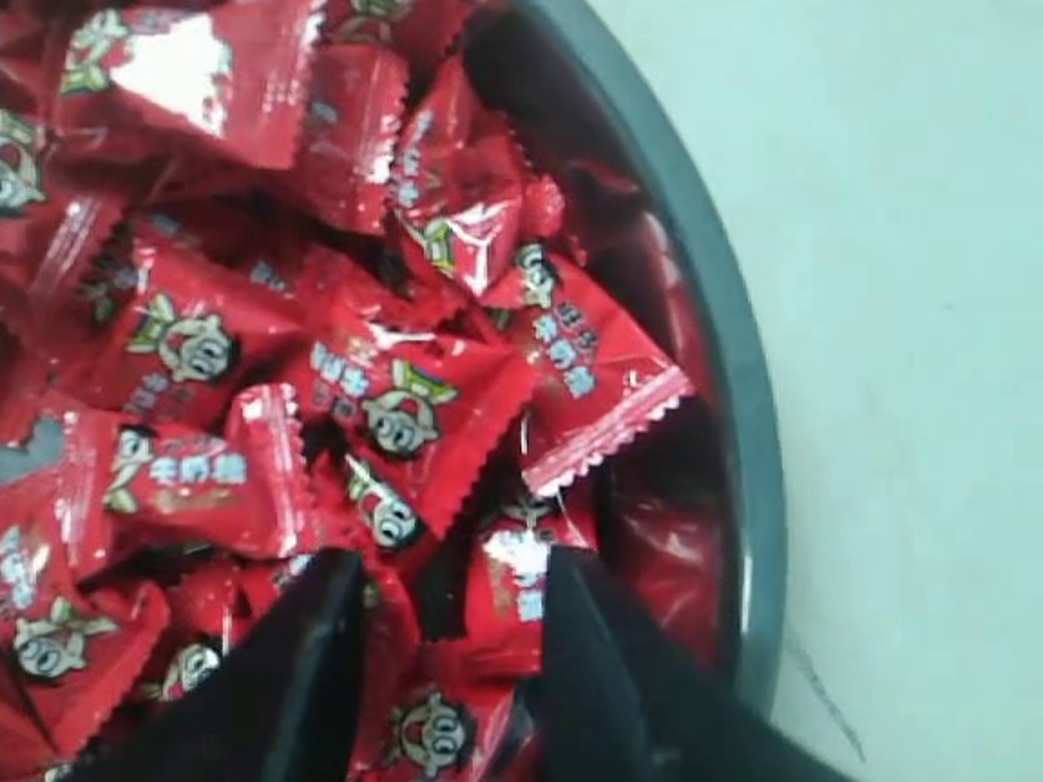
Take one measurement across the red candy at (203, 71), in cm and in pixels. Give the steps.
Actual size ≈ 3.4 cm
Edge pixels: (66, 62), (308, 78)
Size in pixels = √((308 - 66)² + (78 - 62)²) = 243 px
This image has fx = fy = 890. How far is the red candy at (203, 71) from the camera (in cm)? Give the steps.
Distance from the camera = focal length · actual size / size in pixels = 890 · 3.4 / 243 = 12.5 cm
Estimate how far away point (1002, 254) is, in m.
0.181
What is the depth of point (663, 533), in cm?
14.8
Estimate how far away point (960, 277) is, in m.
0.179
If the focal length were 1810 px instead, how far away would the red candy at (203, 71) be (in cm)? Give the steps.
Distance from the camera = focal length · actual size / size in pixels = 1810 · 3.4 / 243 = 25.3 cm
